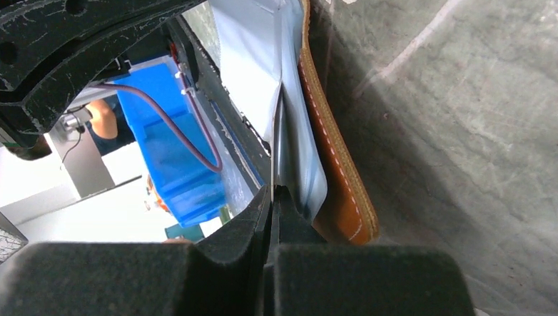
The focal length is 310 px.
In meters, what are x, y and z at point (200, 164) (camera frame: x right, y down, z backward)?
(-0.140, 0.011, -0.558)

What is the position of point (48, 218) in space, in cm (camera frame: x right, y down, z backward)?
(-220.0, 57.7, -298.8)

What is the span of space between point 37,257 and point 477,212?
0.293 ft

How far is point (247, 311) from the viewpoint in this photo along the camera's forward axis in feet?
0.20

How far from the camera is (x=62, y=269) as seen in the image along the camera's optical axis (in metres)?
0.03

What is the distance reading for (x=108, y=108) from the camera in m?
1.51

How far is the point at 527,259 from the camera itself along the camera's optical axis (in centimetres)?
7.1

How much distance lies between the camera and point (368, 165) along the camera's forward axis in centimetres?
11.7

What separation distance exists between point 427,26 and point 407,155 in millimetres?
39

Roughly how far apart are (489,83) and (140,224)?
10.842 feet

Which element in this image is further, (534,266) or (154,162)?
(154,162)

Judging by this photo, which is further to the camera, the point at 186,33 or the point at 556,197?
the point at 186,33

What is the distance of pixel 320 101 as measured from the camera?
0.11 meters

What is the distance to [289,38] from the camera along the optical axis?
0.367 ft

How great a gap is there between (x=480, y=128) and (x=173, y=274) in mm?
69

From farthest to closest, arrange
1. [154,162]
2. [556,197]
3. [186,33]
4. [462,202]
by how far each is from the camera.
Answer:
1. [154,162]
2. [186,33]
3. [462,202]
4. [556,197]

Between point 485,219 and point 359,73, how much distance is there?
0.06m

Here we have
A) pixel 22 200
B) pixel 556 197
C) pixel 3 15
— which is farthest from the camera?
pixel 22 200

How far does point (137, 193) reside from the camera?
10.397 ft

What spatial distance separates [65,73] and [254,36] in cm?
8.4

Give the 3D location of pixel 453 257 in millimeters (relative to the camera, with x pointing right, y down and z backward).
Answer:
(54, 30, -94)

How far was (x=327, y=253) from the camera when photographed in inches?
1.28

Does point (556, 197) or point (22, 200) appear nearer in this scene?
point (556, 197)
